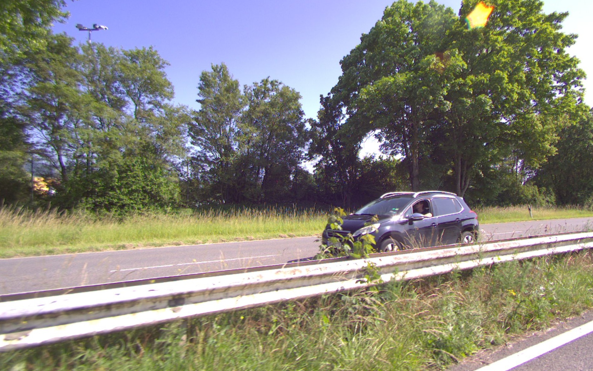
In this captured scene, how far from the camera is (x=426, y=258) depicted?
3.93 m

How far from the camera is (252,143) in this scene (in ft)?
100

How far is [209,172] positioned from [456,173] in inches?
800

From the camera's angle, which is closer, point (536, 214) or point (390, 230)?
point (390, 230)

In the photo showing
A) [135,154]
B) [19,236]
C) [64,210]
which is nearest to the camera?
[19,236]

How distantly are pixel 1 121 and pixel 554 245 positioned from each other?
100ft

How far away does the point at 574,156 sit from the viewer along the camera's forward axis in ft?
119

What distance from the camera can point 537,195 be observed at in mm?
48928

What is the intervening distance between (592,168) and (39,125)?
50.0 meters

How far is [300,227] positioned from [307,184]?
1514 centimetres

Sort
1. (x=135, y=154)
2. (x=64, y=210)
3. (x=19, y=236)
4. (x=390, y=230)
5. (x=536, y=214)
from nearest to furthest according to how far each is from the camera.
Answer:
1. (x=390, y=230)
2. (x=19, y=236)
3. (x=64, y=210)
4. (x=135, y=154)
5. (x=536, y=214)

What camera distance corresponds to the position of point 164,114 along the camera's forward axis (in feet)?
78.0

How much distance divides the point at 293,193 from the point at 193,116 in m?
10.8

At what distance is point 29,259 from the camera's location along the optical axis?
896cm

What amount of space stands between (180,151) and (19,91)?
10.3 metres

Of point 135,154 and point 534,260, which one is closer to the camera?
point 534,260

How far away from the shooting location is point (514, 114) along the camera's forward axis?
25872 millimetres

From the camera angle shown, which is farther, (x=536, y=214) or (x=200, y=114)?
(x=536, y=214)

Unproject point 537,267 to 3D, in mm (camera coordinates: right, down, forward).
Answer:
(3415, 1106, 4537)

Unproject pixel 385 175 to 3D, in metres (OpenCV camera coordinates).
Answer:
(10.35, -1.04, 37.73)

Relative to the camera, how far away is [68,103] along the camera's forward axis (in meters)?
19.2

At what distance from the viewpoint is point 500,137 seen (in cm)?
2827

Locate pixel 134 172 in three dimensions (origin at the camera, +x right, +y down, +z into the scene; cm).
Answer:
(-1121, -82, 2328)
